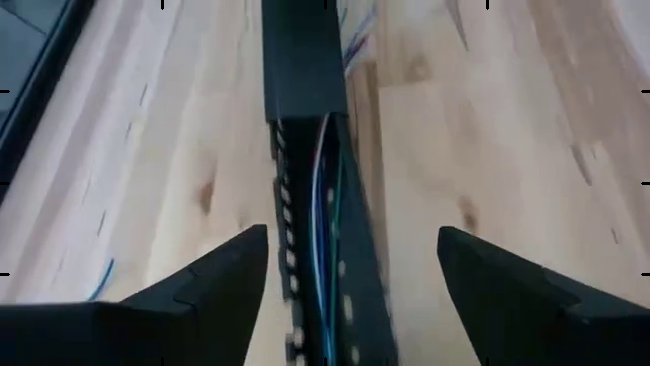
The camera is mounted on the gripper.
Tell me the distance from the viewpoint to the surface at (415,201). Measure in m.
0.220
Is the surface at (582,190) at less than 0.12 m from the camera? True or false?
False.
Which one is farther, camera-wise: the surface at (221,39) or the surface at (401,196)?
surface at (221,39)
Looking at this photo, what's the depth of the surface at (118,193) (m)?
0.288
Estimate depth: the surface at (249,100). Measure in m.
0.295
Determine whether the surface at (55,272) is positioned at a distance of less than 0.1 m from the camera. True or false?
False.
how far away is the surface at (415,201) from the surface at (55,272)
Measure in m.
0.294
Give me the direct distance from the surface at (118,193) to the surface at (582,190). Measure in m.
0.352
